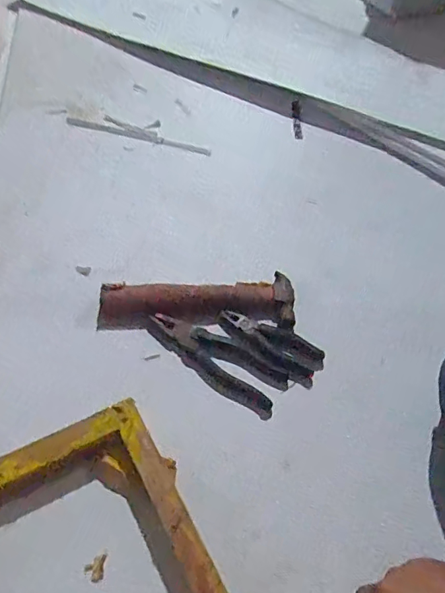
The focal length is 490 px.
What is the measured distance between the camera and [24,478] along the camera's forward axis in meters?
0.511

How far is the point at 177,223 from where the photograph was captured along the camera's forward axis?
0.827m

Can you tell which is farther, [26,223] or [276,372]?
[26,223]

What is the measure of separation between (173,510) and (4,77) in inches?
32.27

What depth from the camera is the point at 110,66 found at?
3.147 feet

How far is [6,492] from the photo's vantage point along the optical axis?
0.506 m

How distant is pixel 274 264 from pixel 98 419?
1.681ft

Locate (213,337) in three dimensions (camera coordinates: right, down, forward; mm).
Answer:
(-12, 53, 641)

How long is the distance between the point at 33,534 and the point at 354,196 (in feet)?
2.421

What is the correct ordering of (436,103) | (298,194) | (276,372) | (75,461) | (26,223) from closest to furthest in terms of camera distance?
(75,461), (276,372), (26,223), (298,194), (436,103)

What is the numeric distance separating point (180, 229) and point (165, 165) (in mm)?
110

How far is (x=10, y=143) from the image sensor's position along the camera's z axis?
0.841 meters

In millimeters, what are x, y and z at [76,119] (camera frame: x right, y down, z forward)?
(-255, -308, 867)

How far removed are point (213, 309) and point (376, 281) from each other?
0.395 m

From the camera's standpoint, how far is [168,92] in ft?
2.982

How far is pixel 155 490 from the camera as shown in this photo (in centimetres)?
49.4

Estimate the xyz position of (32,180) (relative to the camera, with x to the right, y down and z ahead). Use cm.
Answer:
(-30.9, -18.9, 80.6)

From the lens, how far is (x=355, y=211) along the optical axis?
918 mm

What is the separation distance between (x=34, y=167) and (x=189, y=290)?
373 mm

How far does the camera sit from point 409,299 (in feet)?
2.886

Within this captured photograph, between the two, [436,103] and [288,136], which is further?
[436,103]

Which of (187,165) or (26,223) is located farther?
(187,165)

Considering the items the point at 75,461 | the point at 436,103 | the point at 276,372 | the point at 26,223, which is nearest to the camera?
the point at 75,461
